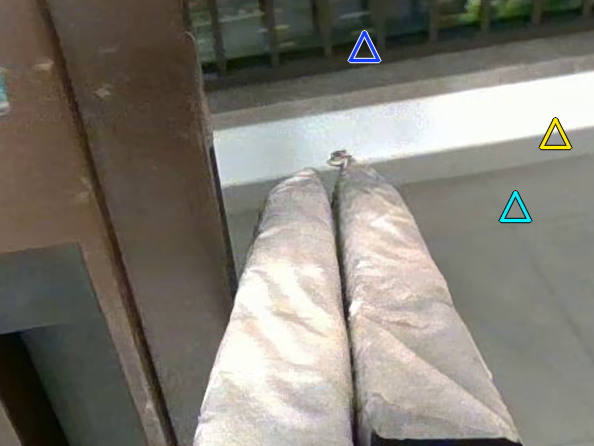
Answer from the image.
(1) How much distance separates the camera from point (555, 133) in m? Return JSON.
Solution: {"answer_m": 1.88}
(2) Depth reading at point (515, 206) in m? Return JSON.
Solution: {"answer_m": 1.78}
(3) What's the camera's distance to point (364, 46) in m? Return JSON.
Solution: {"answer_m": 1.90}
